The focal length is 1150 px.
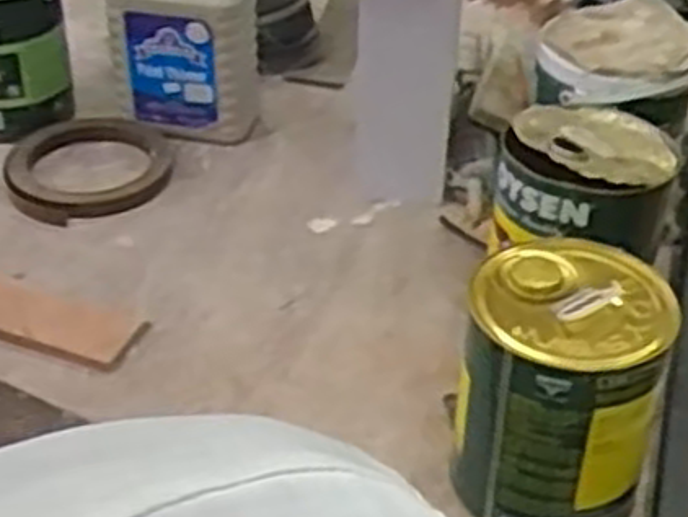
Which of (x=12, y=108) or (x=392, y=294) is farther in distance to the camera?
(x=12, y=108)

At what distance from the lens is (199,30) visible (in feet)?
4.508

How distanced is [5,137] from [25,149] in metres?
0.051

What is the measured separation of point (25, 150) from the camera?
57.22 inches

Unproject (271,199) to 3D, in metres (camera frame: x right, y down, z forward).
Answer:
(-0.088, -0.071, 1.387)

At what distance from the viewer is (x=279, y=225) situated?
4.430 feet

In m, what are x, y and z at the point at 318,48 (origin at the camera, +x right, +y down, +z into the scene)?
(-0.037, -0.302, 1.654)

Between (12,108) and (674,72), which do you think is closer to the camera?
(674,72)

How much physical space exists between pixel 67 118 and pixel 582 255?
79.5 cm

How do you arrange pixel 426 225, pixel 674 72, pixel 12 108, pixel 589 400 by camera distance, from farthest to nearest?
pixel 12 108, pixel 426 225, pixel 674 72, pixel 589 400

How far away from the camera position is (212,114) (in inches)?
57.06

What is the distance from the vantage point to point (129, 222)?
135.1cm

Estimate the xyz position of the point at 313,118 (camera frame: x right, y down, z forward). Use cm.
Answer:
(-4.0, -18.7, 153.7)

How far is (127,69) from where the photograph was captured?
4.873 ft

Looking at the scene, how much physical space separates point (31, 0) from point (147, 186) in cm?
27.2

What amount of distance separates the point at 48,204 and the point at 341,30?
528 mm

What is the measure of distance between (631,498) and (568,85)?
1.443ft

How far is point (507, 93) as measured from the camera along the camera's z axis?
1442 mm

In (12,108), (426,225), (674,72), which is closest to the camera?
(674,72)

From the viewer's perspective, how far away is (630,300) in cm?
89.3

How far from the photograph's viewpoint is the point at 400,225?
131.4cm

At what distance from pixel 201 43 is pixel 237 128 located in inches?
5.40

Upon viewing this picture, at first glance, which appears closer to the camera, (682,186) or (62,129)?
(682,186)
